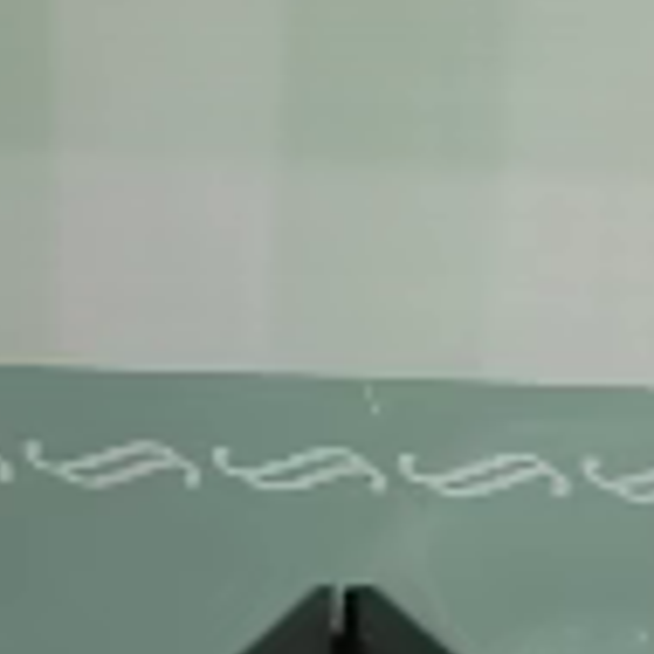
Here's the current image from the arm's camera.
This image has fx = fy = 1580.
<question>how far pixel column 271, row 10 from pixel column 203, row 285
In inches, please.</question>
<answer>The Euclidean distance from pixel column 271, row 10 to pixel column 203, row 285 measures 2 in.</answer>
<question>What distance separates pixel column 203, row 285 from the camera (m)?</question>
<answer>The range from the camera to pixel column 203, row 285 is 0.30 m.</answer>
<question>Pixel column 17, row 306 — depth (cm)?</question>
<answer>Pixel column 17, row 306 sits 30 cm from the camera.</answer>
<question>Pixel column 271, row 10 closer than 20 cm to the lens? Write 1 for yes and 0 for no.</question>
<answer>0</answer>
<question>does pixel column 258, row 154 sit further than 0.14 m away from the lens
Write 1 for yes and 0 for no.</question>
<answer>1</answer>
